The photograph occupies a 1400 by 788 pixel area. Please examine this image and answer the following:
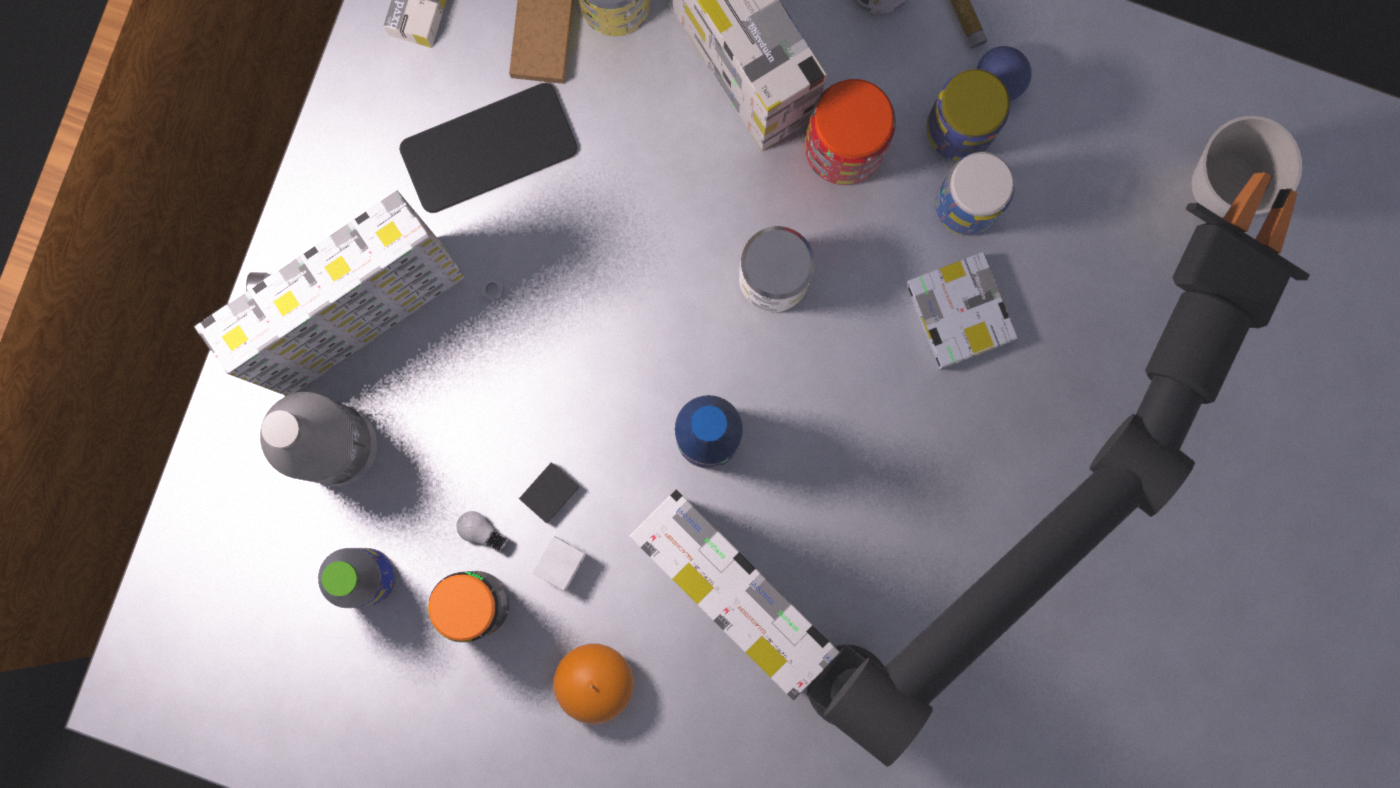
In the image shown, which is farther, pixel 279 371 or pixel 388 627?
pixel 388 627

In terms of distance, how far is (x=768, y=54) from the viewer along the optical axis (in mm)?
2039

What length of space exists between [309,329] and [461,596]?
0.27 metres

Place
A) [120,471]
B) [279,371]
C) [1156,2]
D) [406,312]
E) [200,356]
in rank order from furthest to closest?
[1156,2]
[200,356]
[120,471]
[406,312]
[279,371]

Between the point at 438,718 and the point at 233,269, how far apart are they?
2.732 ft

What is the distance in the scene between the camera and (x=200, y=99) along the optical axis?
2.43m

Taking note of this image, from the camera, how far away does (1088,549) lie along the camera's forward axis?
187.5 centimetres

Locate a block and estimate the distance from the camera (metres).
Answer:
[559,563], 2.177 metres

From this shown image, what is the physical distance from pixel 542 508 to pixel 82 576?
2.344 ft

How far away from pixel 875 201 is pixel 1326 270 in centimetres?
43.0

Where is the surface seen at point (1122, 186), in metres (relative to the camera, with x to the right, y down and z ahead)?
(0.399, -0.196, 2.240)

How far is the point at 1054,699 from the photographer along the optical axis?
7.246 ft

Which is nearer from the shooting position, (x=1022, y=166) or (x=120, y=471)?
(x=1022, y=166)

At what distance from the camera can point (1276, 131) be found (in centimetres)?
214.0

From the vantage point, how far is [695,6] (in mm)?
2080

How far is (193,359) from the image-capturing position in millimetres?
2798

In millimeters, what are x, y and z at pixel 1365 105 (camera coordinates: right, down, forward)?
(630, -273, 2245)

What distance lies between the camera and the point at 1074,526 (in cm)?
186.7

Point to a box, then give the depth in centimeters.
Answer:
(734,594), 193.3 centimeters
